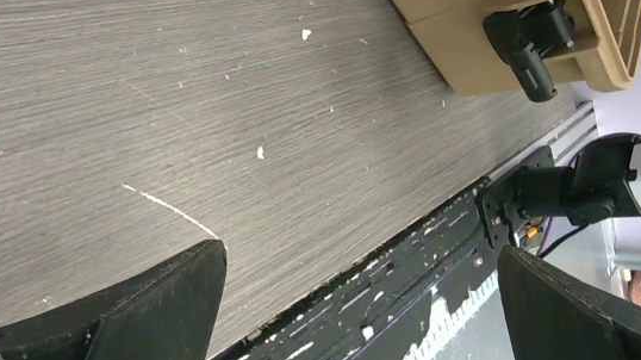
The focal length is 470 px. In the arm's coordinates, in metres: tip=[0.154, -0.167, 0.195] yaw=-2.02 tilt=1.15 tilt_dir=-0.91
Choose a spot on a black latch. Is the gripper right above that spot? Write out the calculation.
Black latch: at (529, 28)
Spot straight below the gripper: (146, 239)
Offset right in the picture ≈ 0.219 m
Offset up in the picture ≈ 0.160 m
Picture right, in the arm's axes = (cos(yaw), sin(yaw)) = (cos(-2.02), sin(-2.02)) = (-0.434, -0.901)
Picture up, in the arm's axes = (-sin(yaw), cos(yaw)) = (0.901, -0.434)
Move = offset right × picture right + offset up × picture up = 0.219 × (-0.434, -0.901) + 0.160 × (0.901, -0.434) = (0.049, -0.267) m
New position = tip + move = (0.154, -0.167) + (0.049, -0.267) = (0.203, -0.434) m
Length of the move = √(0.049² + (-0.267)²) = 0.271 m
Lined up (within 0.02 m)? 0.271 ≥ 0.02, so no
